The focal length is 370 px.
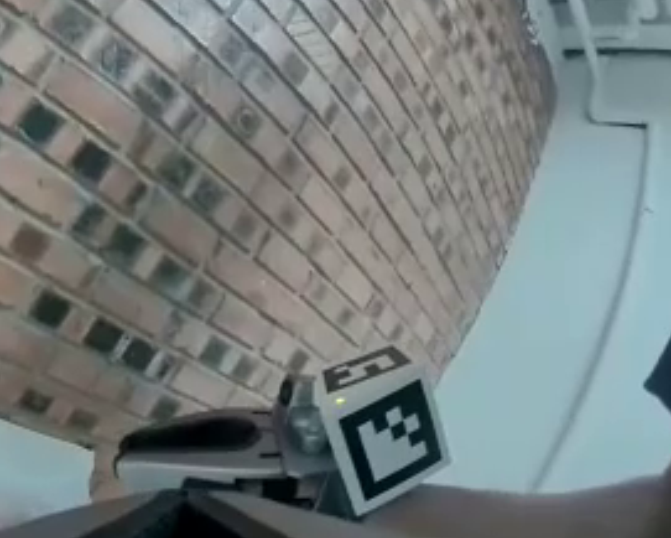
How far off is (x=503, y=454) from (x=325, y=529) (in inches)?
42.03

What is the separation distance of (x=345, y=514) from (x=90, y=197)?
0.415m

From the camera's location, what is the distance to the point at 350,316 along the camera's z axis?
77.1 centimetres

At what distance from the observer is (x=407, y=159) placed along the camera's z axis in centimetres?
79.6

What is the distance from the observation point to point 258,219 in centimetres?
56.3

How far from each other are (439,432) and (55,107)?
1.543ft

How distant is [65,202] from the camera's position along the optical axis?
1.162ft

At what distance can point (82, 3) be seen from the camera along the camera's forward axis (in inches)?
12.71

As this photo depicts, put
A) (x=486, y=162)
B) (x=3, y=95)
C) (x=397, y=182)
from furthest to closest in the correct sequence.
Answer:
(x=486, y=162), (x=397, y=182), (x=3, y=95)

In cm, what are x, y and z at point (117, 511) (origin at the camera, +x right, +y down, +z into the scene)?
(-4.9, 6.2, 7.1)

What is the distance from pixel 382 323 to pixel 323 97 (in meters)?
0.480

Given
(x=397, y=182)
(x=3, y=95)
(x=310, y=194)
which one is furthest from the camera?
(x=397, y=182)

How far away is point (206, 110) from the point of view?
0.467m

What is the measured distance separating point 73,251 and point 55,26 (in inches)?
10.81

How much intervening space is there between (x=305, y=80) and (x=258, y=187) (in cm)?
19.0

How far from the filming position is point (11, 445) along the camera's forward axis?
0.323m

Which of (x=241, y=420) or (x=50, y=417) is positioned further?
(x=50, y=417)

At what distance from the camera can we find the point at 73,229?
366mm

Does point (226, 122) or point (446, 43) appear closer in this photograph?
point (226, 122)

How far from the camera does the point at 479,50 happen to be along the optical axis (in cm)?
95.4

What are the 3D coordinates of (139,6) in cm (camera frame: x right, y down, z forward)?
(-20.8, -33.6, 37.3)

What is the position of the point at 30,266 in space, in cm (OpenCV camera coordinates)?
(-34.5, -1.0, 33.5)
